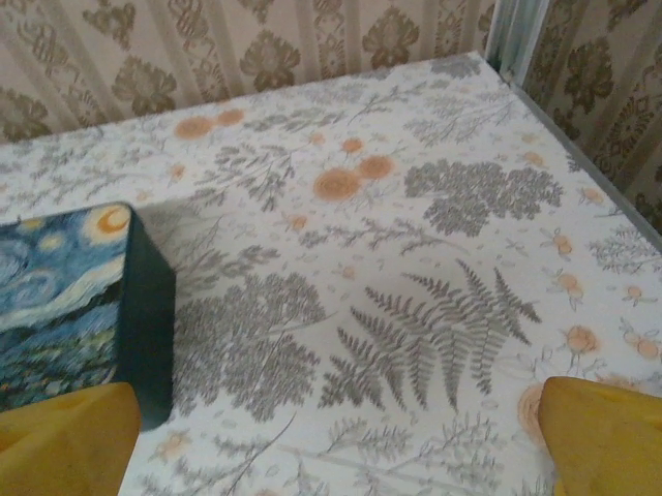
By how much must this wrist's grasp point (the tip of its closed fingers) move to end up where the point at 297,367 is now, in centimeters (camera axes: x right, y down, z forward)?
(-2.5, 4.3, 17.1)

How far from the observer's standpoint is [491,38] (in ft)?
1.588

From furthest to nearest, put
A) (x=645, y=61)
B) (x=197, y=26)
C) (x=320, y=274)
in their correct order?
(x=197, y=26) → (x=645, y=61) → (x=320, y=274)

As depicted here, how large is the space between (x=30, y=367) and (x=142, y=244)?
9.0 cm

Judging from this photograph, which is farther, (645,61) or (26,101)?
(26,101)

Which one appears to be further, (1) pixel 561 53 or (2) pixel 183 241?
(1) pixel 561 53

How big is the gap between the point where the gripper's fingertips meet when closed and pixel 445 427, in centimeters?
17.1

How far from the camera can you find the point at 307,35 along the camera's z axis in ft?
1.446

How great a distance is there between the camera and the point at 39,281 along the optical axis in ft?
0.748

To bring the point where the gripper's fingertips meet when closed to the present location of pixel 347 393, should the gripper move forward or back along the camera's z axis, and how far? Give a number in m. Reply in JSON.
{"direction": "forward", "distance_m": 0.159}

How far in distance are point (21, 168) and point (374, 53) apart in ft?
1.325

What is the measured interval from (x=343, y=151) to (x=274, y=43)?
0.520 feet

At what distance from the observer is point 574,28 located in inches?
15.94

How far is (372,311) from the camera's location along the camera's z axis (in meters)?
0.285

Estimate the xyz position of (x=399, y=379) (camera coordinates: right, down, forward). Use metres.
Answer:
(0.042, 0.083, 0.255)

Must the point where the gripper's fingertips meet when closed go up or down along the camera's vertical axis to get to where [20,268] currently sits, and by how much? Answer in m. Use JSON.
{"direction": "up", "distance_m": 0.024}

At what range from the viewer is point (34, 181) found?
397 mm

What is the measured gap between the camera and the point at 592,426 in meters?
0.076

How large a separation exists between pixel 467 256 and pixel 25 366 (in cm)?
28.1

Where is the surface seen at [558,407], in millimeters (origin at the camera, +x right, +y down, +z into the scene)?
(49, 35, 87)

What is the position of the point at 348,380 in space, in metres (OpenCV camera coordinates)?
(0.009, 0.085, 0.257)

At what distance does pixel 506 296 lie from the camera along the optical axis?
0.931 feet

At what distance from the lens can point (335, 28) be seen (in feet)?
1.448

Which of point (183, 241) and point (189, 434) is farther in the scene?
point (183, 241)

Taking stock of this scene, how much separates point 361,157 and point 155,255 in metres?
0.203

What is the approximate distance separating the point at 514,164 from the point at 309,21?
262 millimetres

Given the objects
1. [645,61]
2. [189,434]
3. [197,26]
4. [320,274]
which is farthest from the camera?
[197,26]
